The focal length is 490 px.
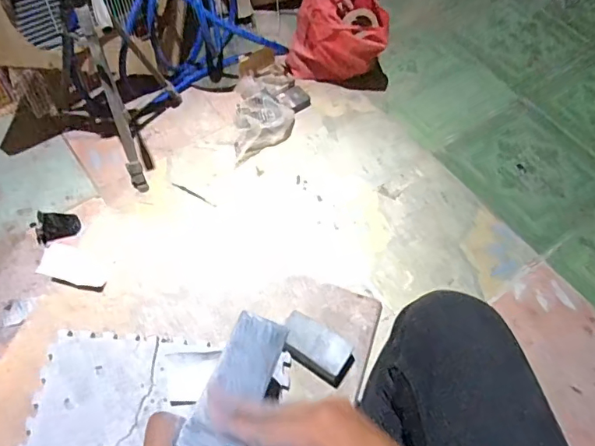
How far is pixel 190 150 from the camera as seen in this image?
129.7 centimetres

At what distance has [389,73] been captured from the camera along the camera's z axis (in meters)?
1.491

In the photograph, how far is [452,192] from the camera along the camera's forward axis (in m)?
1.293

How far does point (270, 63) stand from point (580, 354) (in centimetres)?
108.9

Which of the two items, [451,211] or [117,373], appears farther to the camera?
[451,211]

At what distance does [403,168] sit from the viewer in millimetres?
1334

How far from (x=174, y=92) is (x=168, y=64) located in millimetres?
90

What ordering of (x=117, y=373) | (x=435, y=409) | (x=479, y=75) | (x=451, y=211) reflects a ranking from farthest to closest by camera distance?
(x=479, y=75), (x=451, y=211), (x=117, y=373), (x=435, y=409)

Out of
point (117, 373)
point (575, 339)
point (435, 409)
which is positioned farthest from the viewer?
point (575, 339)

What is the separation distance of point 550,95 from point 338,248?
844mm

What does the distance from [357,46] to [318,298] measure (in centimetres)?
84.6

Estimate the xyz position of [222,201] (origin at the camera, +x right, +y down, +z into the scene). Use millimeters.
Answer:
(-193, -54, 1247)

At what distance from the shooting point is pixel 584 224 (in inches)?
48.88

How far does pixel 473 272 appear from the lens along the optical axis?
1.168 metres

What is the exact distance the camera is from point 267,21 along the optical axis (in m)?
1.554

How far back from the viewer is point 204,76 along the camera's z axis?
4.899ft

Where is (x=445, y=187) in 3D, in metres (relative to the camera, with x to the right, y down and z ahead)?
(0.394, -0.093, 1.303)

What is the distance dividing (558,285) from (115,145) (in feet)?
3.805

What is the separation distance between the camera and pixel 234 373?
14.83 inches

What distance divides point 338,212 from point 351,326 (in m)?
0.597

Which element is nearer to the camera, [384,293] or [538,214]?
[384,293]

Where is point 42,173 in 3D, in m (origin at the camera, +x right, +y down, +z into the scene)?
(-0.662, -0.129, 1.251)
